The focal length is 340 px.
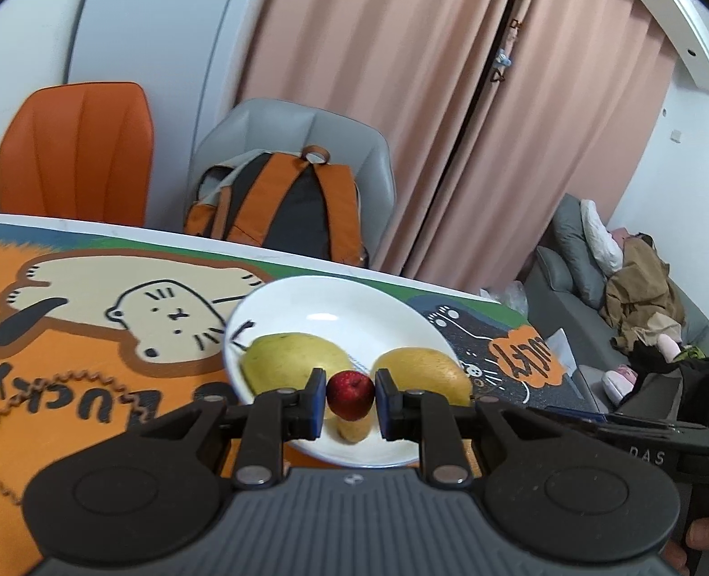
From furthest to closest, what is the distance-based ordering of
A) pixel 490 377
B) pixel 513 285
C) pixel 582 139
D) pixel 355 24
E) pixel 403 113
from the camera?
pixel 513 285 → pixel 582 139 → pixel 403 113 → pixel 355 24 → pixel 490 377

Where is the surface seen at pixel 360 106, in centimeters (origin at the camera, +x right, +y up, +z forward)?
(2.8, 76.5, 126.3)

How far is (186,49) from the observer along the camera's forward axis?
65.5 cm

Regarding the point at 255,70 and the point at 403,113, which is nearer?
the point at 255,70

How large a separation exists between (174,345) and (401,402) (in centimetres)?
22.7

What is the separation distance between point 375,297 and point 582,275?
1881 mm

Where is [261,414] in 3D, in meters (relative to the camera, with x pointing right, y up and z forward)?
(-0.026, -0.035, 0.085)

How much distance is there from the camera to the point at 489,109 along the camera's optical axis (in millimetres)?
1310

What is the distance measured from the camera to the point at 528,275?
200.4 cm

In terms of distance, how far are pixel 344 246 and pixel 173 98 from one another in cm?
66.7

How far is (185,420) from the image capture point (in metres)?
0.081

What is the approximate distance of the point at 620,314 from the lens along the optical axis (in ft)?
4.946

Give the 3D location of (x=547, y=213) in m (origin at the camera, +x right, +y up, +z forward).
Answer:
(1.169, 0.455, 1.757)

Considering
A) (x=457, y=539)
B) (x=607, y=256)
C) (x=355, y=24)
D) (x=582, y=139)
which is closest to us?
(x=457, y=539)

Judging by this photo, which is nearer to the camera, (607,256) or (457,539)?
(457,539)

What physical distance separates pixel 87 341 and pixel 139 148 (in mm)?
691

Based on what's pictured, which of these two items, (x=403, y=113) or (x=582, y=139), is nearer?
(x=403, y=113)

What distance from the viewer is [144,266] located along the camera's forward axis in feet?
1.052

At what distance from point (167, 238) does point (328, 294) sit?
0.745 ft

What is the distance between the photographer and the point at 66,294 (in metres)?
0.243

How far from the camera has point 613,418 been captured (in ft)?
0.622

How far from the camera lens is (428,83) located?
1.253m

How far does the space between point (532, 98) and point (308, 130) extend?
4.102ft
